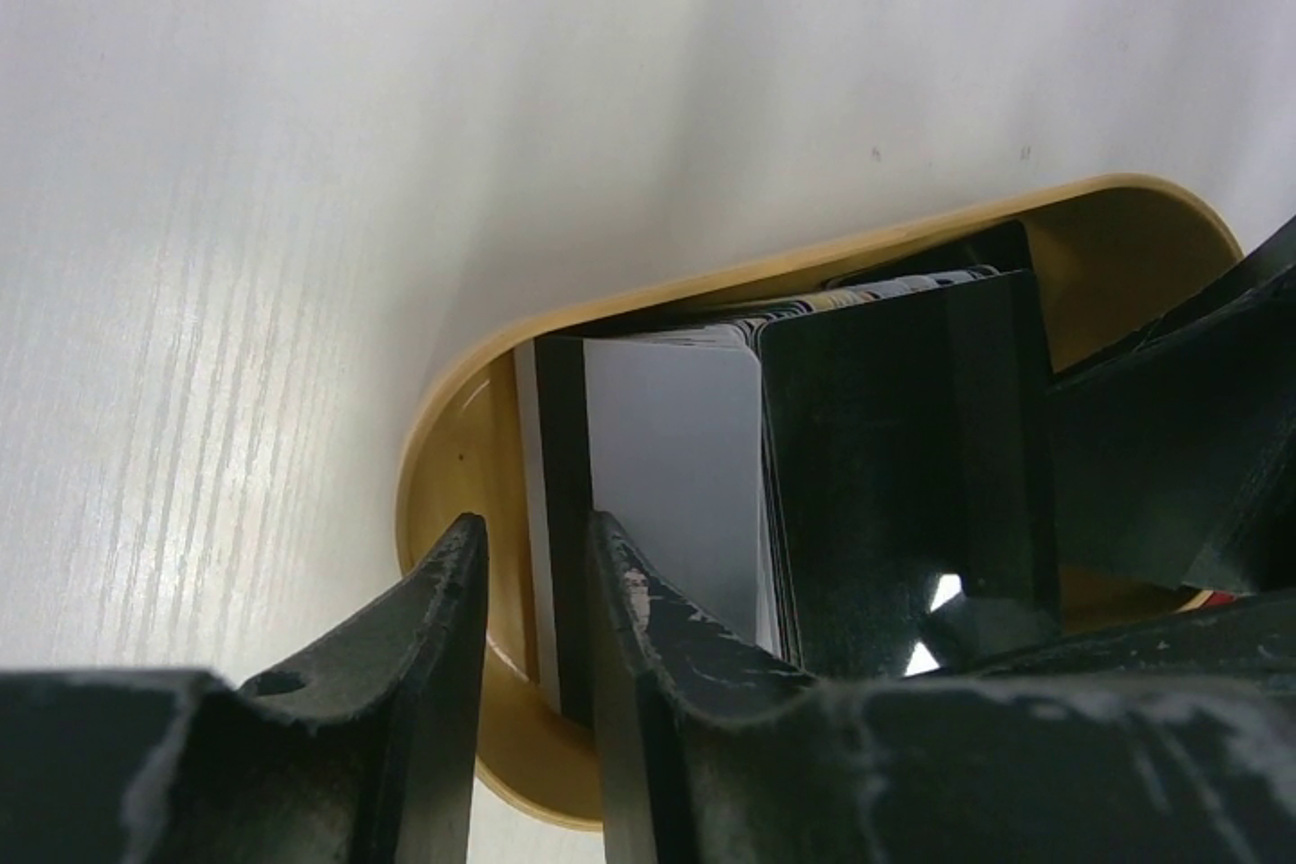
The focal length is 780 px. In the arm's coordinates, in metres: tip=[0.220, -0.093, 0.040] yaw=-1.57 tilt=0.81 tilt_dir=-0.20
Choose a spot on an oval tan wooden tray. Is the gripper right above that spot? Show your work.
Oval tan wooden tray: pixel (1134, 243)
Going straight down, the gripper lands at: (526, 522)
Gap right in the image ≈ 0.145 m
Gap up in the image ≈ 0.059 m
Image right, in the arm's axes = (cos(yaw), sin(yaw)) = (cos(-1.57), sin(-1.57)) = (0.001, -1.000)
Image up, in the arm's axes = (-sin(yaw), cos(yaw)) = (1.000, 0.001)
Move = gap right × image right + gap up × image up = 0.145 × (0.001, -1.000) + 0.059 × (1.000, 0.001) = (0.059, -0.145) m
Target = tip + move = (0.220, -0.093) + (0.059, -0.145) = (0.279, -0.238) m
Length of the move = √(0.059² + (-0.145)²) = 0.157 m
Lined up (within 0.02 m)? 0.157 ≥ 0.02, so no
